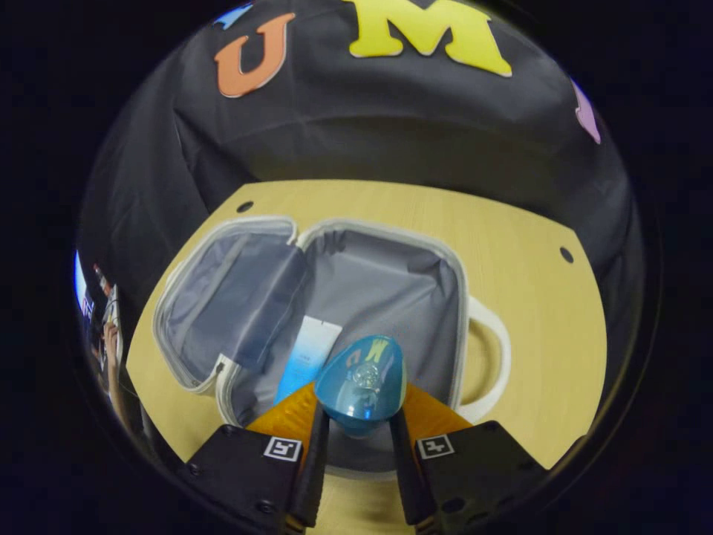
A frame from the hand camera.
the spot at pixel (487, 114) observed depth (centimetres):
33
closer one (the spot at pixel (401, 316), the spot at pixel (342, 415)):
spot at pixel (342, 415)
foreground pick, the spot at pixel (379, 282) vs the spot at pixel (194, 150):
spot at pixel (379, 282)
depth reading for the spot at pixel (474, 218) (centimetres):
45
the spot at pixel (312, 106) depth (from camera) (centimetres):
44
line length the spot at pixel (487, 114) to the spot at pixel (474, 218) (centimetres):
28
